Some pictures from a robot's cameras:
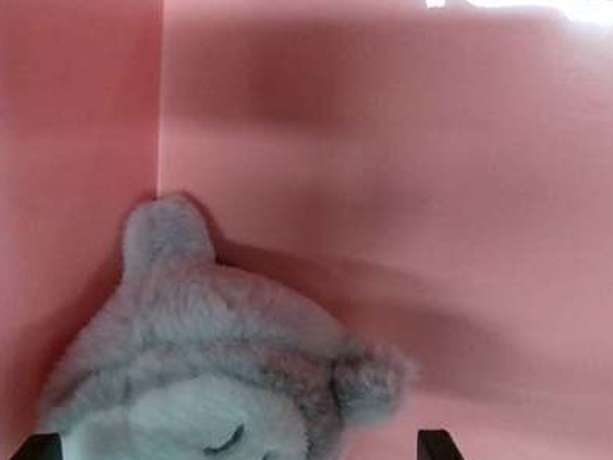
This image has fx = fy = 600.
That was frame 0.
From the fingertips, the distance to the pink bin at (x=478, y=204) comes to 10 cm.
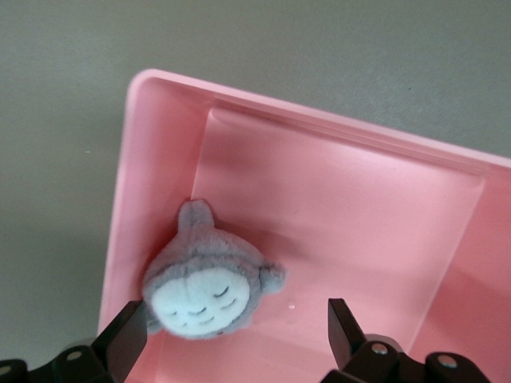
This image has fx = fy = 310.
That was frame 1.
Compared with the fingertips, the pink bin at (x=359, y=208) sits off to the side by 9 cm to the right.
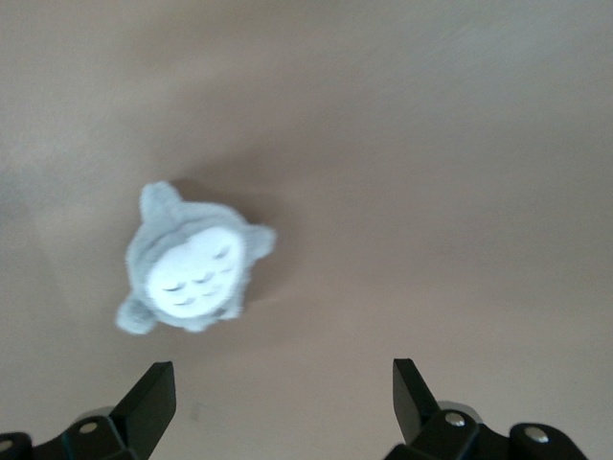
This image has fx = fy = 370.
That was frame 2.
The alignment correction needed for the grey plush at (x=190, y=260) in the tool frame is 7 cm to the left and 3 cm up.
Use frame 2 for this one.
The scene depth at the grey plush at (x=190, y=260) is 25 cm.
